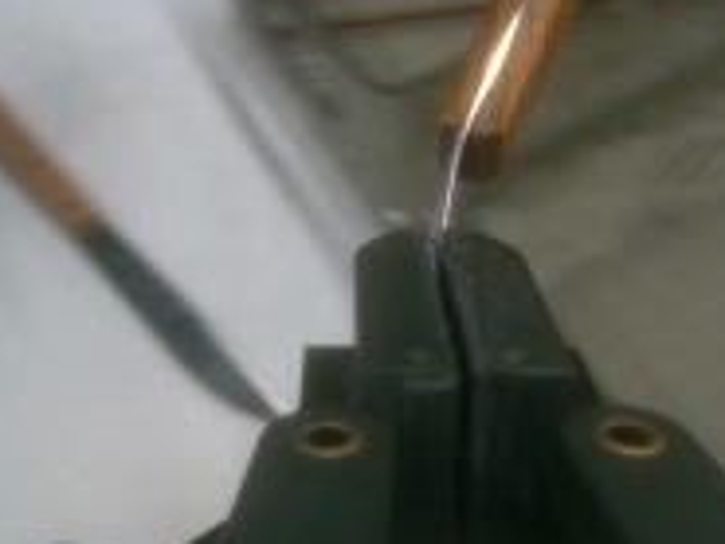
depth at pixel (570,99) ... 27.8 centimetres
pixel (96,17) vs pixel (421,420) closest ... pixel (421,420)
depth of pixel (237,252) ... 30.2 centimetres
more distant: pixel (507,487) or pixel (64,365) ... pixel (64,365)
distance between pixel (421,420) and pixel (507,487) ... 1.0 centimetres
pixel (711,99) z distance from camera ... 29.5 centimetres
